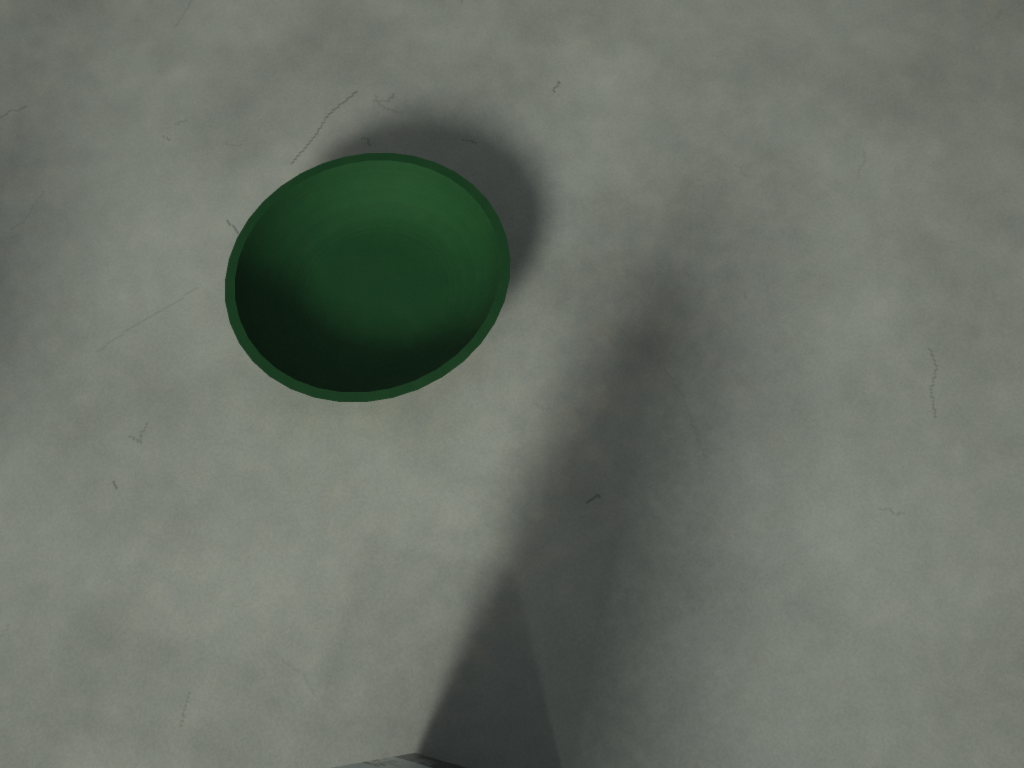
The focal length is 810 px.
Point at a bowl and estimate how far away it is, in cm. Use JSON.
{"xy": [367, 277], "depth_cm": 26.0}
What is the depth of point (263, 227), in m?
0.254
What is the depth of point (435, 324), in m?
0.252
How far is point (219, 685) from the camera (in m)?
0.218
